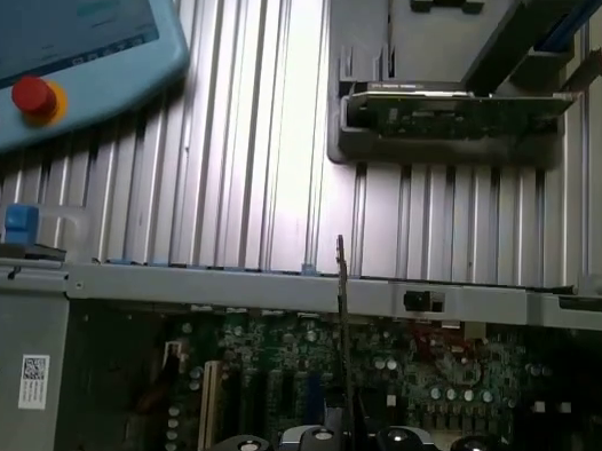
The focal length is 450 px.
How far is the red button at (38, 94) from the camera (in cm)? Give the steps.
Real size ≈ 2.9 cm
Endpoints: (21, 111), (48, 85)
Size in the image = √((48 − 21)² + (111 − 85)²) = 37 px
Depth = focal length × real size ÷ size in the image = 450 × 2.9 ÷ 37 = 35.3 cm
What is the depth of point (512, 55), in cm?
32.8
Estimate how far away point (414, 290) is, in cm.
21.8
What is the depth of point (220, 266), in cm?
38.1
